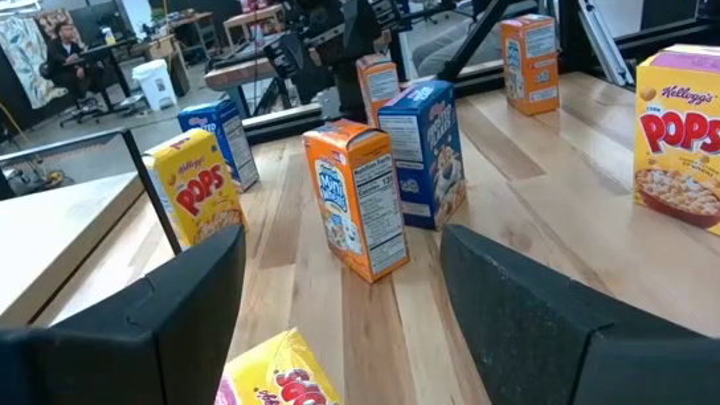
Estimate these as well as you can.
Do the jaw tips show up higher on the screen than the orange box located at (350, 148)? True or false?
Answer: False.
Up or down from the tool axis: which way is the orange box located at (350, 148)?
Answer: In the gripper's own frame, the vertical direction toward the orange box located at (350, 148) is down.
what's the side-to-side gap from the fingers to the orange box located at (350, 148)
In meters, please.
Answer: Looks like 0.019 m to the right.
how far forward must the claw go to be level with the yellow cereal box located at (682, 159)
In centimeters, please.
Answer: 20.2 cm forward.
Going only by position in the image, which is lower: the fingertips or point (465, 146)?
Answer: In the image, the fingertips appear lower than point (465, 146).
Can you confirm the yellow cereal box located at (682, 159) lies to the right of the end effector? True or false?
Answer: true
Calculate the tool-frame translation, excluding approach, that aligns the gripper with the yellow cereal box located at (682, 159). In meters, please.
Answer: It's 0.265 m to the right and 0.044 m down.
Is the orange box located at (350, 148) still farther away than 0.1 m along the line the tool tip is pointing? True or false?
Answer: true
